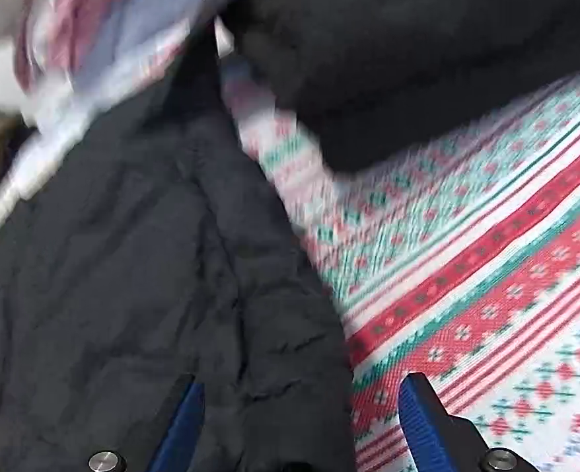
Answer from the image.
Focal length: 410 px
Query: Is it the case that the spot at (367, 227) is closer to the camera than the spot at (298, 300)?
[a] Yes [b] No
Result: [b]
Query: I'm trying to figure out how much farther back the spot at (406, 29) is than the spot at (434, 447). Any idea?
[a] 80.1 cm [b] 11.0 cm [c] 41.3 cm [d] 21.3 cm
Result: [b]
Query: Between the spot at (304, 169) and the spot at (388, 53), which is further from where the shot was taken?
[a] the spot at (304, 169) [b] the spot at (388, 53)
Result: [a]
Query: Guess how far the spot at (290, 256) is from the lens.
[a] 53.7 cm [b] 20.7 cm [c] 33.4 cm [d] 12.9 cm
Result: [b]
